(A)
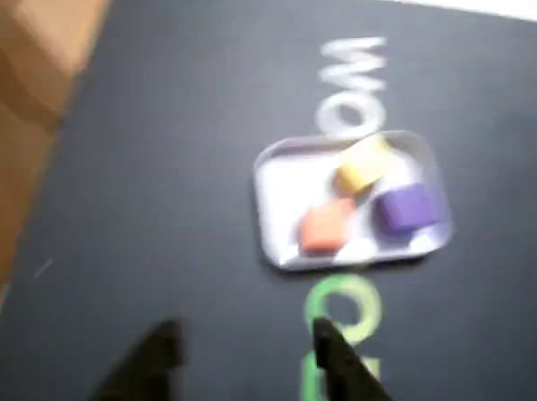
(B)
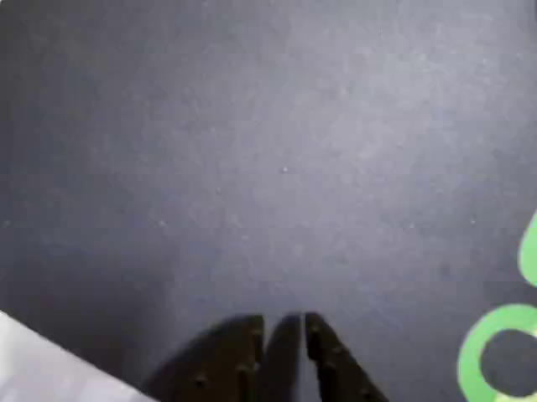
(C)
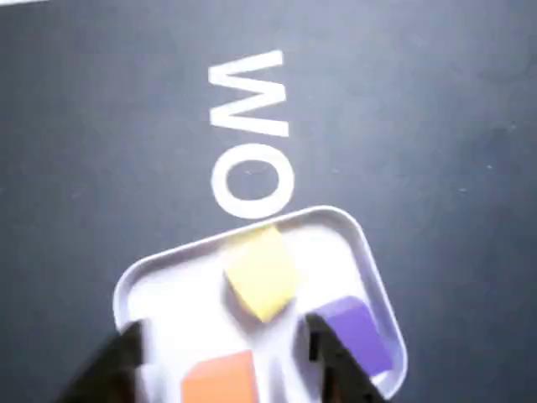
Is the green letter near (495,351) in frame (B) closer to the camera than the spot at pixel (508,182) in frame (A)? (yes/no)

Yes.

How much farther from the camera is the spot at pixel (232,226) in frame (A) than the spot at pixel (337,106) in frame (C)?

4.7 cm.

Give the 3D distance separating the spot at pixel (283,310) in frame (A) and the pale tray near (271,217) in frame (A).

About 5.9 cm.

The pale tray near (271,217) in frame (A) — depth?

About 20.8 cm.

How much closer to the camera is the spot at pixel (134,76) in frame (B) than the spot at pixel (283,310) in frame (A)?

9.8 cm.

